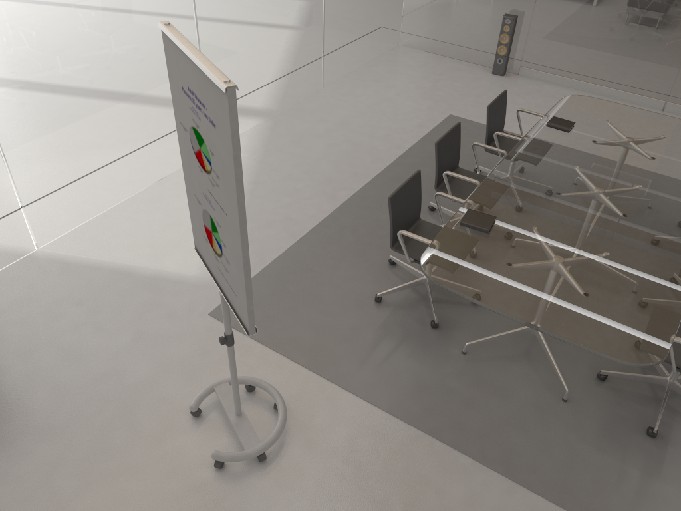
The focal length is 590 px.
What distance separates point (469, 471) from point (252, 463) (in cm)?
114

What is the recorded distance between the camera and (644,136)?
461 centimetres

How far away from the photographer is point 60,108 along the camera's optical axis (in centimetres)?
415

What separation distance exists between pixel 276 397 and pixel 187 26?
3.22 meters

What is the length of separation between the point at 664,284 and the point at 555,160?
136 cm

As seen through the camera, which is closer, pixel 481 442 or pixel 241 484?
pixel 241 484

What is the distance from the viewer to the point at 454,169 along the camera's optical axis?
4662 mm

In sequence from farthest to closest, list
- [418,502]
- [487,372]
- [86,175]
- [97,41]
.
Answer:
[86,175], [97,41], [487,372], [418,502]

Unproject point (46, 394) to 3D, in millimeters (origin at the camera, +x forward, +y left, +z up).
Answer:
(3400, 1693, -799)

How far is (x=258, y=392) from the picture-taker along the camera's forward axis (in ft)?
11.4

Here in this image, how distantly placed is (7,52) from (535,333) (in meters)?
3.76

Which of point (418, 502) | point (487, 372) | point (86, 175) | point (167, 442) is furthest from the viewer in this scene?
point (86, 175)

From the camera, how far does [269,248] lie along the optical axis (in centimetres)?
452

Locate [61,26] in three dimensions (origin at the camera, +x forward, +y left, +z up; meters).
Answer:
(3.93, 1.86, 1.52)

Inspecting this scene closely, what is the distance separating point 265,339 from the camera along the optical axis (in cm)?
378

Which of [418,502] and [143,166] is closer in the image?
[418,502]

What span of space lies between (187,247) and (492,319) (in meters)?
2.31

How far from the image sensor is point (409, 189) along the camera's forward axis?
3876 millimetres

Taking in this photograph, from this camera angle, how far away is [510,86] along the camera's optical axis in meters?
7.14

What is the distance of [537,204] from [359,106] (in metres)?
3.25

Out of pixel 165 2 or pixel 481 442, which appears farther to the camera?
pixel 165 2

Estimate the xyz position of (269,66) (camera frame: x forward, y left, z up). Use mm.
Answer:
(5932, 712, 1903)

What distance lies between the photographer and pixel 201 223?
8.46ft
